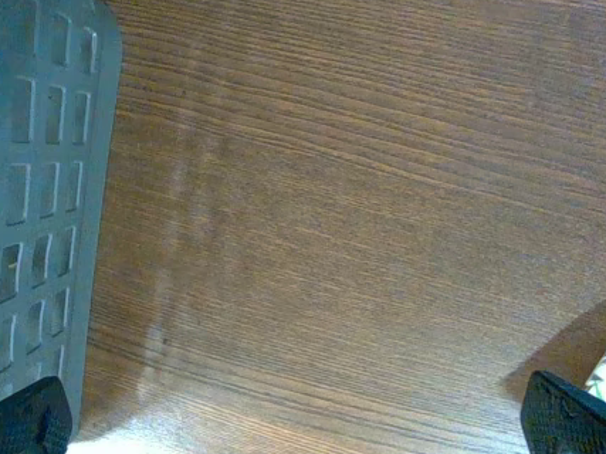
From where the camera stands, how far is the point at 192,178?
0.967 feet

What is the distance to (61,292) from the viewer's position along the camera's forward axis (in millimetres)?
271

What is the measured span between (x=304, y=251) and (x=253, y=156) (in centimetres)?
6.7

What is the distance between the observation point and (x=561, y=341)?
26.4 cm

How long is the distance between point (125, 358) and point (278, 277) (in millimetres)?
129

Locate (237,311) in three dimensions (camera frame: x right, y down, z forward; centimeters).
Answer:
(-4.3, 5.5, 30.0)

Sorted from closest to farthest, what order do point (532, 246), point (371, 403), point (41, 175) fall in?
point (41, 175) → point (532, 246) → point (371, 403)

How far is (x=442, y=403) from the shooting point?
28.2 cm

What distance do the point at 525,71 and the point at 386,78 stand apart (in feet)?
0.244

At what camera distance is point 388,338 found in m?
0.283

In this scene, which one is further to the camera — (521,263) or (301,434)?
(301,434)

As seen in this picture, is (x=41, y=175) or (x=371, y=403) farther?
(x=371, y=403)

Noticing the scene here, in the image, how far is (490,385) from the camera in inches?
10.81

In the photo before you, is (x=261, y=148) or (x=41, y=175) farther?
(x=261, y=148)

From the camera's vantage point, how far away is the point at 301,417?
300 millimetres

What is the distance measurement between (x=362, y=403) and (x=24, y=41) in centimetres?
26.7

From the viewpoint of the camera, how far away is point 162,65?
0.290 meters

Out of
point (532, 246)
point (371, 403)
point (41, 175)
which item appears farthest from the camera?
point (371, 403)

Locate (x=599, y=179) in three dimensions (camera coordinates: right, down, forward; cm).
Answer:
(16.1, -2.6, 25.1)

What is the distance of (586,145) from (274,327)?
0.685 feet

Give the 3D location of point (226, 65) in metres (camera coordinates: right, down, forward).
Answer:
(-0.047, -0.098, 0.282)

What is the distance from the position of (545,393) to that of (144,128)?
274 millimetres

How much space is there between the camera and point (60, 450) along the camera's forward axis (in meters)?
0.092
